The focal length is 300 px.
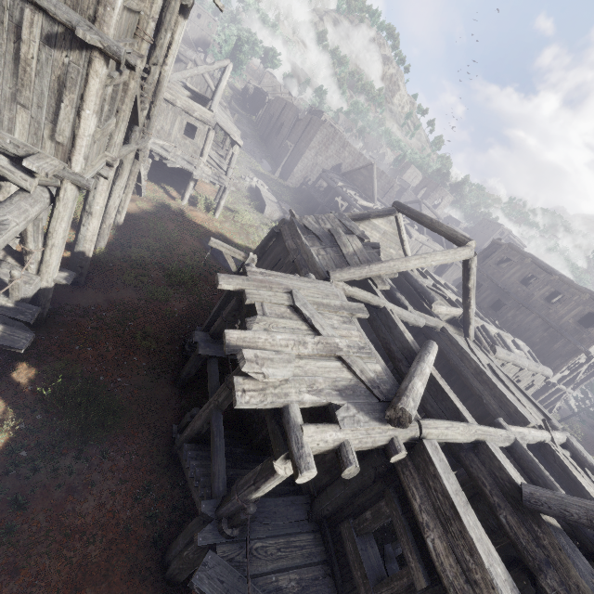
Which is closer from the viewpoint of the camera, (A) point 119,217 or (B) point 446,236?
(B) point 446,236

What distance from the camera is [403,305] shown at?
38.4ft

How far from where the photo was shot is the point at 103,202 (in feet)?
31.0

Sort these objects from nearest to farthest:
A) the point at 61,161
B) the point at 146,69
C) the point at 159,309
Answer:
the point at 61,161 < the point at 146,69 < the point at 159,309

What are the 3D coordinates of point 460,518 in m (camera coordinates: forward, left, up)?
(4.46, -2.46, -3.33)

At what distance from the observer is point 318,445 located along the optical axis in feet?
14.9

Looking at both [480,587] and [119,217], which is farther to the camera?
[119,217]

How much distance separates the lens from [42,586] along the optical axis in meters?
5.38

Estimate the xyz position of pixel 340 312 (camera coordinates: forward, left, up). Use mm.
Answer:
(7531, -1094, -388)

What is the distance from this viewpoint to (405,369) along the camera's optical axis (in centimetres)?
856

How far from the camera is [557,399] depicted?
24.2 m

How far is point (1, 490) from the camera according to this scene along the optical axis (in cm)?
601

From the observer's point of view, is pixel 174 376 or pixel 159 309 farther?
pixel 159 309

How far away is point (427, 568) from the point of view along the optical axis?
15.3 ft

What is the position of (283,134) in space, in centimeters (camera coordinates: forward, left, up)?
(4956, 225, 2718)

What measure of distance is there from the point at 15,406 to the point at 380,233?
14.2 m

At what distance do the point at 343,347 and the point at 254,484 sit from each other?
9.80 feet

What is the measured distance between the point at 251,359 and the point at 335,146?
42711 mm

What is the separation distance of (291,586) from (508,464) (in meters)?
5.01

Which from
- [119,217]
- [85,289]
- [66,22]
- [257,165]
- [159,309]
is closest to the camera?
[66,22]

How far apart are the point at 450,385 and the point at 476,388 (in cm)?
363

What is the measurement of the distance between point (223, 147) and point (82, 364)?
25.7 m

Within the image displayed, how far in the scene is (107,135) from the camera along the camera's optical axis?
27.1 ft
